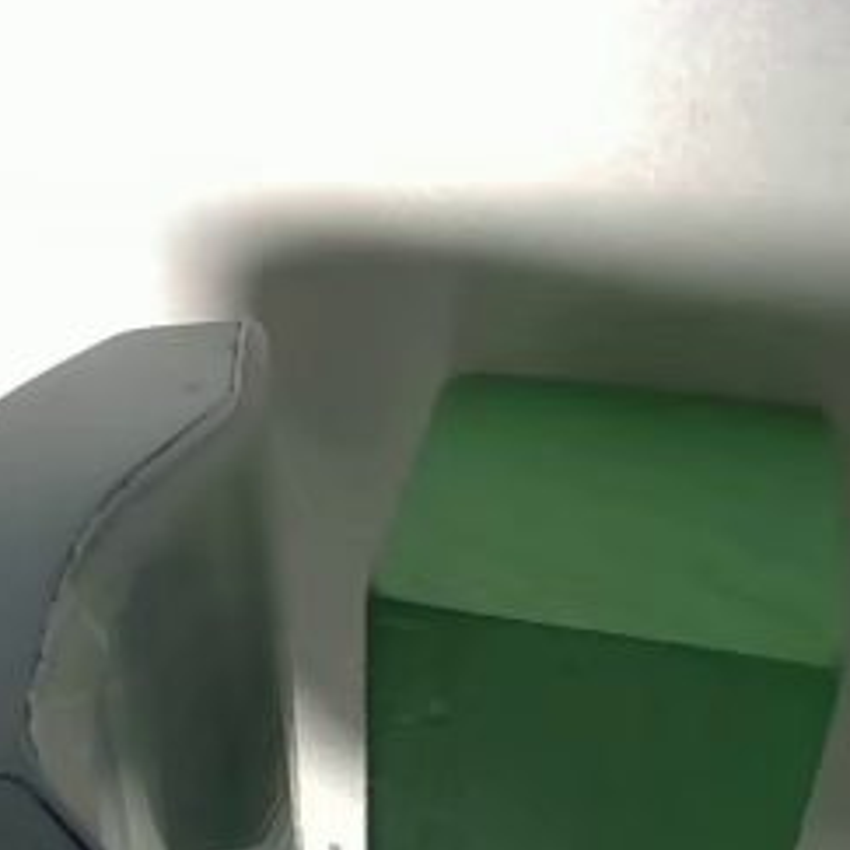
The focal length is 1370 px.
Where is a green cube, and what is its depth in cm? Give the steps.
Location: (606, 592)
Opposite edges: (373, 610), (837, 676)
Size in pixels = sqrt((837 - 373)^2 + (676 - 610)^2) = 469 px
Physical size: about 3.8 cm
Distance from the camera = focal length * physical size / size in pixels = 1370 * 3.8 / 469 = 11.1 cm
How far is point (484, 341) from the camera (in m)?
0.14
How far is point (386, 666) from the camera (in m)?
0.12
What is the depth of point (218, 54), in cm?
13.6
